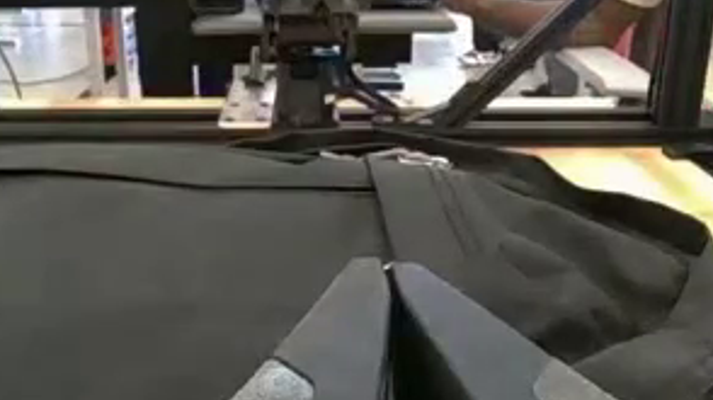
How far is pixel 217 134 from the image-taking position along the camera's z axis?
781mm

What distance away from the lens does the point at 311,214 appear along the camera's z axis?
30.9 centimetres

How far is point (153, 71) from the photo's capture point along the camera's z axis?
1.120 metres

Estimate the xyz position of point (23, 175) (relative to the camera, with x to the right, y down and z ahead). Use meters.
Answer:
(-0.138, -0.010, 0.317)

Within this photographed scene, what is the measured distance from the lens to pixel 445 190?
1.003 ft

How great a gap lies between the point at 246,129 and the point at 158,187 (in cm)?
47.2

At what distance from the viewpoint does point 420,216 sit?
0.292m

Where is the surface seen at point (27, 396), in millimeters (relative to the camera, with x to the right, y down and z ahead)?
(-92, 55, 218)

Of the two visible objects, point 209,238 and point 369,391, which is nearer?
point 369,391

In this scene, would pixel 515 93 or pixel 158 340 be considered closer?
pixel 158 340

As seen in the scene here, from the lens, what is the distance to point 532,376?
72mm

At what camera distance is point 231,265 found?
0.907 ft

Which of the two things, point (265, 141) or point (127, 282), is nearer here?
point (127, 282)

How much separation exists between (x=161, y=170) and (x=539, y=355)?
10.82 inches

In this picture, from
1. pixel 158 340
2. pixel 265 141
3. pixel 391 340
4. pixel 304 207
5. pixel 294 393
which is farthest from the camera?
pixel 265 141

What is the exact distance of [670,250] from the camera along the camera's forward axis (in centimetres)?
31.0

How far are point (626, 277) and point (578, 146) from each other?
0.547 m

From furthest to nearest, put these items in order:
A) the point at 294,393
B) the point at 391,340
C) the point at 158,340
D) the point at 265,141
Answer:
the point at 265,141 → the point at 158,340 → the point at 391,340 → the point at 294,393

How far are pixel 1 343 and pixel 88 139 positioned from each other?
0.579 metres

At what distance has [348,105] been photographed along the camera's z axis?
0.868 metres

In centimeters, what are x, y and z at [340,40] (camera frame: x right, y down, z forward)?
(-1.6, -14.9, 72.7)

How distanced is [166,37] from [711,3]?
0.704 m

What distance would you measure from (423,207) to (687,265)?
102 mm
